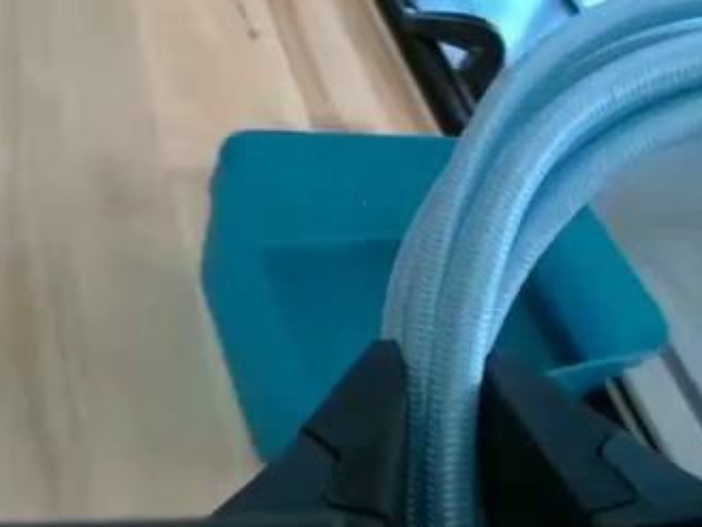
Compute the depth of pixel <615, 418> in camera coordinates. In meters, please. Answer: Around 0.333 meters.
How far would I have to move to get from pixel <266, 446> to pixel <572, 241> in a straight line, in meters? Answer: Around 0.186 meters.
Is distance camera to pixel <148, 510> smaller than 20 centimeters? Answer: No.
